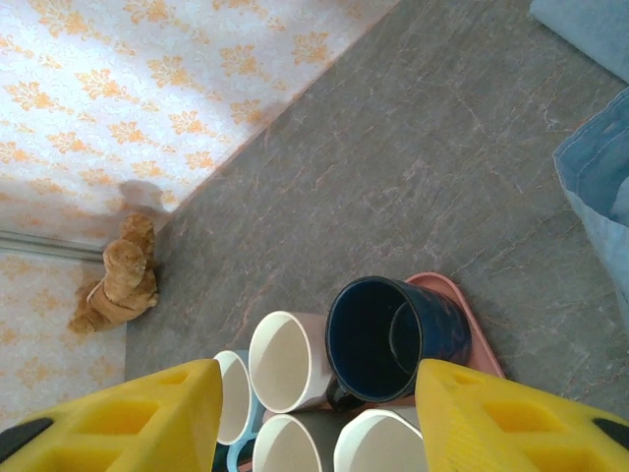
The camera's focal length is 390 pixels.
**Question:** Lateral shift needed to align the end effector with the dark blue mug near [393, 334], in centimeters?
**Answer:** Right by 6.8 centimeters.

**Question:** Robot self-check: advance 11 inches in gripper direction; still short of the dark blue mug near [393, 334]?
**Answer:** No.

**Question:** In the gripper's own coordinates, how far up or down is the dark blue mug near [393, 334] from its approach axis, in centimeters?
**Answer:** Down by 16.3 centimeters.

